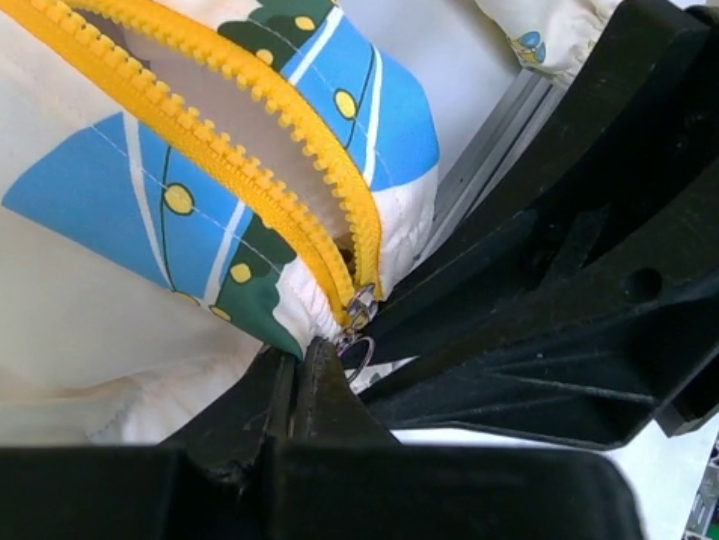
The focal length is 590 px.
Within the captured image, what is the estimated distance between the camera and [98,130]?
0.11 meters

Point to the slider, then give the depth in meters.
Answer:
(359,309), 0.147 meters

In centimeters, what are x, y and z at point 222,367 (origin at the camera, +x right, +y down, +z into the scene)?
(-5.1, 3.6, 21.9)

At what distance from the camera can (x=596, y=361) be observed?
0.15m

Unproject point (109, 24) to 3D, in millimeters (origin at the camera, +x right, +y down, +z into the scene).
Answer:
(-49, -48, 114)

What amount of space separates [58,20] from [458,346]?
4.28 inches

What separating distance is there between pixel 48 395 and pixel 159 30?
15.2cm

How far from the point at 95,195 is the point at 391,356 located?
3.71 inches

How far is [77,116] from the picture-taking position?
113 millimetres

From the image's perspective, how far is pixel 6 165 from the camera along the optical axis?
0.12 metres

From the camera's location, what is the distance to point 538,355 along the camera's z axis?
0.473 feet

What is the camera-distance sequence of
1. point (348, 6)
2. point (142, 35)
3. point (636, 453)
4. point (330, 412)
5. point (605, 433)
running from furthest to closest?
1. point (636, 453)
2. point (348, 6)
3. point (605, 433)
4. point (142, 35)
5. point (330, 412)

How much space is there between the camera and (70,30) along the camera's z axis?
0.353ft

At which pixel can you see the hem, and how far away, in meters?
(282,328), 0.126 meters

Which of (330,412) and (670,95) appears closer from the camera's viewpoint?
(330,412)

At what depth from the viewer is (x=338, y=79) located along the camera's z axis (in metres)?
0.12

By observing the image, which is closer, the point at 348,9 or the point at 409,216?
the point at 409,216

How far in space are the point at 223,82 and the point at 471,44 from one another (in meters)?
0.27

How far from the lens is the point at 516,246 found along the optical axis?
166 millimetres
